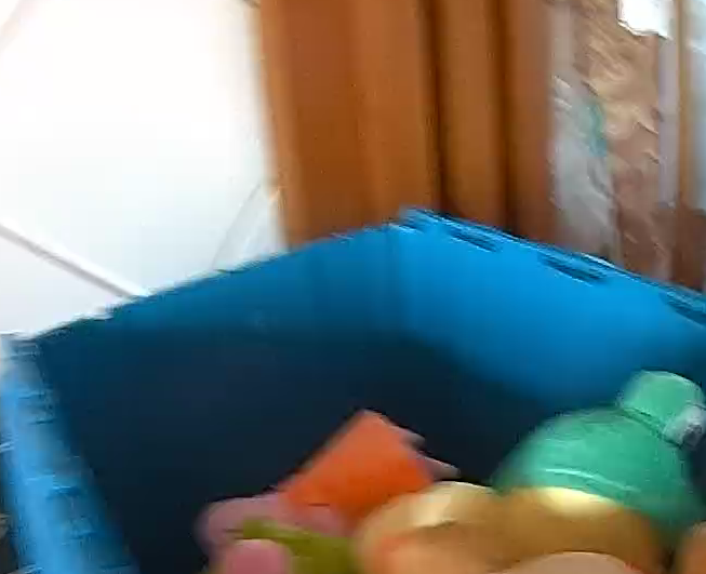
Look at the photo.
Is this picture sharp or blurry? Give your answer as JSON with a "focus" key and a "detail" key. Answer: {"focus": "blurry", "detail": "The objects have soft, smeared edges."}
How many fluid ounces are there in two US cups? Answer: Two US cups hold 16 US fluid ounces.
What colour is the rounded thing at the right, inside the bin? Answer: Mostly green
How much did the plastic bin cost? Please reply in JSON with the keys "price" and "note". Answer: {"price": null, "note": "The photo can't show what the bin cost, so I can't tell."}
Depth comparison between the blue bin @ (292, 357) and the spot @ (605, 454): which is farther? Answer: blue bin
